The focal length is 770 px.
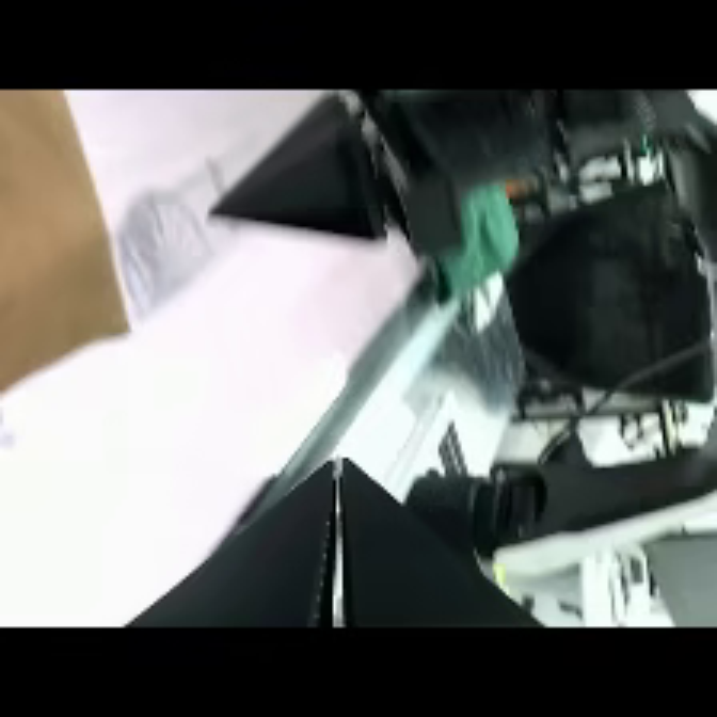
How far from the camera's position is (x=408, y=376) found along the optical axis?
0.859 m

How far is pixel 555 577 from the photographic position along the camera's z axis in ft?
6.290

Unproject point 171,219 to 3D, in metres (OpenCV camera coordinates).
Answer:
(-0.118, -0.110, 0.555)

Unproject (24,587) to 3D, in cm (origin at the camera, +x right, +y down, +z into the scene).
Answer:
(-17.5, 12.2, 43.4)

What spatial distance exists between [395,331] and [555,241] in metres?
0.960

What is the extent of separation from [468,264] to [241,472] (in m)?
0.442

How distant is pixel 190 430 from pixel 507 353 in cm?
74.2

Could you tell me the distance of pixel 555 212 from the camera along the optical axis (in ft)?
5.479

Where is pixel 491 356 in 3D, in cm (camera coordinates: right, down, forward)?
(23.1, -2.1, 113.2)

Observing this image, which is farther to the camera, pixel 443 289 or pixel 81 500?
pixel 443 289

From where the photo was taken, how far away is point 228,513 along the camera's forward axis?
23.38 inches

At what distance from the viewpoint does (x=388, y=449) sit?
81.0 centimetres

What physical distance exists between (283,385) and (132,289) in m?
0.188

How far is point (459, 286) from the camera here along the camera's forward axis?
922mm

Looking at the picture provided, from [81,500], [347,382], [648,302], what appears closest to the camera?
[81,500]

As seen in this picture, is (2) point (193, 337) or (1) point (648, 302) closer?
(2) point (193, 337)

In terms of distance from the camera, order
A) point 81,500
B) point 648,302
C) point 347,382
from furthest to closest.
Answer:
point 648,302 → point 347,382 → point 81,500

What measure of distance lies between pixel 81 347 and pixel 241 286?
0.184 metres

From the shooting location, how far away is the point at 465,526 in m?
0.737

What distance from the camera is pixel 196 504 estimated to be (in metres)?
0.563

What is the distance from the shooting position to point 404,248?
896 millimetres

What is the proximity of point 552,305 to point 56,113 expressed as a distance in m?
1.449
